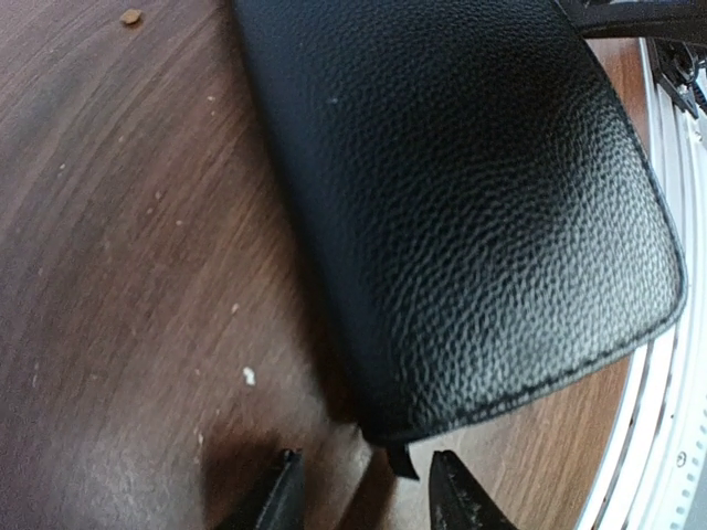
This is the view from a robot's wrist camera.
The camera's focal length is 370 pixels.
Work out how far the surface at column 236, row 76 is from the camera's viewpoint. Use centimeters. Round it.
roughly 12 centimeters

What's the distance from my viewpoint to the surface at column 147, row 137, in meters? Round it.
roughly 0.10 meters

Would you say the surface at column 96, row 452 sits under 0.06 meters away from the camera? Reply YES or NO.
NO

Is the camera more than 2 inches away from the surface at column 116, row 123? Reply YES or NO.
YES

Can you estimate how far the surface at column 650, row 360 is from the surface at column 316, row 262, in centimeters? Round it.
roughly 18 centimeters

